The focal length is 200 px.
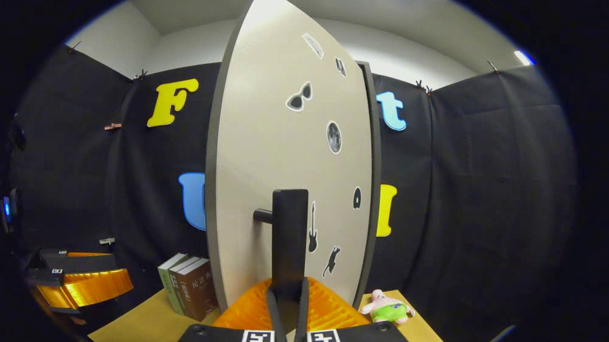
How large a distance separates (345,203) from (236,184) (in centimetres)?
17.2

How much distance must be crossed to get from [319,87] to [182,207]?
0.810 m

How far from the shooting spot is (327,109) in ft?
0.747

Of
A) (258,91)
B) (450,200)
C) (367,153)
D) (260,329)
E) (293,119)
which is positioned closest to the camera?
(260,329)

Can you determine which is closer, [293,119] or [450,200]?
[293,119]

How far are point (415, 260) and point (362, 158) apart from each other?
86.1 centimetres

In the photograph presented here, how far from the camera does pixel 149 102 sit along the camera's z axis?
71.3cm

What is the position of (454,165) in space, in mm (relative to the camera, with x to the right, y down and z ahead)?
(679, -50, 687)

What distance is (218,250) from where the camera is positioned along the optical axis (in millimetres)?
104

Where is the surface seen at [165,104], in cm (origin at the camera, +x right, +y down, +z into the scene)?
(-66.3, -39.5, 72.8)

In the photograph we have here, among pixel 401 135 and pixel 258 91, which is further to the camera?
pixel 401 135

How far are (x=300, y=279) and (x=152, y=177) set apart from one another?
3.032ft

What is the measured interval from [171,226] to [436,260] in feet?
4.152

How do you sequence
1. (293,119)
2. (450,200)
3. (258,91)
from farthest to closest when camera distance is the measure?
(450,200), (293,119), (258,91)

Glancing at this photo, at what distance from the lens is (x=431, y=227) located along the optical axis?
758 mm

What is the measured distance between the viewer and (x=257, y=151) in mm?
139

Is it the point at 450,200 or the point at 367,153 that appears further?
the point at 450,200

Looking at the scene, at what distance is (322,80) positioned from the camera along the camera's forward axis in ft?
0.736

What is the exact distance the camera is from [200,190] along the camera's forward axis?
0.743 m

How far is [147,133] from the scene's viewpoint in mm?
708

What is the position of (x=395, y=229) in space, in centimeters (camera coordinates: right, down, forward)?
(42.2, 29.3, 78.7)

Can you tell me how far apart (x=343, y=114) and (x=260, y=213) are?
0.201 m

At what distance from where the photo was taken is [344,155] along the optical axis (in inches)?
10.06
